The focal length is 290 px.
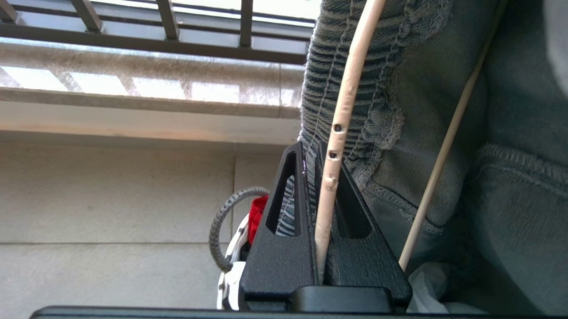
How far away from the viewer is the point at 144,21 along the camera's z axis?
51.4 cm

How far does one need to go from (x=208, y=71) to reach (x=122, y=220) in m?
0.435

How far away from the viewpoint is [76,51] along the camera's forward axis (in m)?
0.537

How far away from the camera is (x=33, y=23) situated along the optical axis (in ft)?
1.569

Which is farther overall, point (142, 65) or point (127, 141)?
point (127, 141)

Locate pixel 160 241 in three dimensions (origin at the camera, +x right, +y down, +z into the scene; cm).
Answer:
(-30.7, 19.4, 71.2)

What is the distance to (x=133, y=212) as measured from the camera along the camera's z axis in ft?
2.379

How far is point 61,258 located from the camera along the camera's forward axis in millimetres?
667

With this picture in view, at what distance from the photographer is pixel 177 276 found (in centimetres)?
69.1

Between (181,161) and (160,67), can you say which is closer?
(160,67)

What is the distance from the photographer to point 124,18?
50.9 centimetres

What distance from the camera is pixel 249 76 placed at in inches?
22.88

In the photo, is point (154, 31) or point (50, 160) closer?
point (154, 31)

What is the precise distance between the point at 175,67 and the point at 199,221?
15.09 inches

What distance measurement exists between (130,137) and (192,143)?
0.148 metres

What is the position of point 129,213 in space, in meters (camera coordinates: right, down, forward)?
(-0.390, 0.126, 0.722)

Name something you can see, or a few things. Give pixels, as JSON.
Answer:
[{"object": "wire hanger", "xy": [341, 111]}]

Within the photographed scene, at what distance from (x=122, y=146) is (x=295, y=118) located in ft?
1.554
